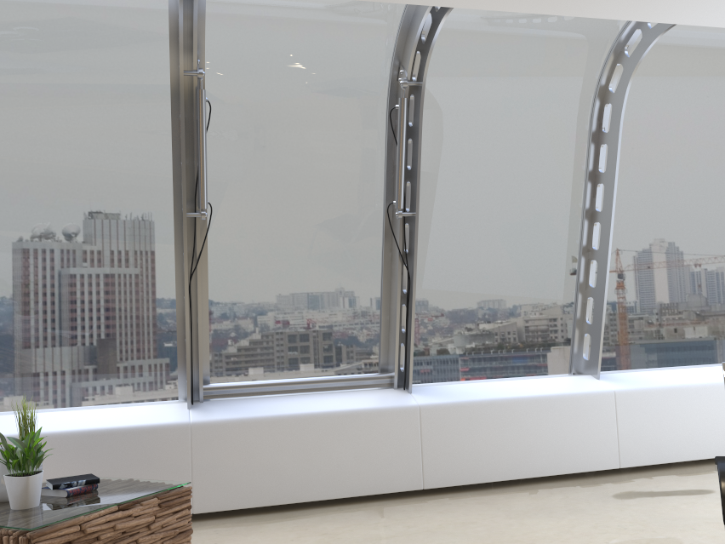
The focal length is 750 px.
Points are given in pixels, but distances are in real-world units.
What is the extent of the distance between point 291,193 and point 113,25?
1522 millimetres

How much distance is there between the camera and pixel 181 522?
3.80m

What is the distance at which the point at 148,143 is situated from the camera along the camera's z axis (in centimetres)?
497

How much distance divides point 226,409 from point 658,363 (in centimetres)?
361

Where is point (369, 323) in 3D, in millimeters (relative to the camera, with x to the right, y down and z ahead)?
(55, 384, 5585)

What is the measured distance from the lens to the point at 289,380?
5354mm

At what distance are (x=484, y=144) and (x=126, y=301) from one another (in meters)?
2.76

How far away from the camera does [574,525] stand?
4.23 metres

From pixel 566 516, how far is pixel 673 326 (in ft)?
8.14

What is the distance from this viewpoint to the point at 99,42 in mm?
4688

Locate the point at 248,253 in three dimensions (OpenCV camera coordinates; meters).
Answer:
(-0.79, -0.13, 5.27)

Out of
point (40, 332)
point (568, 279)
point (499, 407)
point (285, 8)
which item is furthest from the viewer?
point (568, 279)

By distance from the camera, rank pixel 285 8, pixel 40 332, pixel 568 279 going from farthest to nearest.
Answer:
1. pixel 568 279
2. pixel 40 332
3. pixel 285 8

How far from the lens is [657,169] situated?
5918 millimetres

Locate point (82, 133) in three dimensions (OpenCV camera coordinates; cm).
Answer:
(-178, -88, 487)

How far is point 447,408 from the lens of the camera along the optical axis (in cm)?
527

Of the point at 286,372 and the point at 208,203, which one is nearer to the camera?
the point at 208,203

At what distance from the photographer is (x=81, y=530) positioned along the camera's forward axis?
10.8ft

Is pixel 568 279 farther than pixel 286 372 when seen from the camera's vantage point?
Yes

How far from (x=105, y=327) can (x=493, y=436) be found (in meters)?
2.78

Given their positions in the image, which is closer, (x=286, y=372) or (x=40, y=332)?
(x=40, y=332)

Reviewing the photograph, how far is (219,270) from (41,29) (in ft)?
6.02

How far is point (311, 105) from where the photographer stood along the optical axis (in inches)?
204
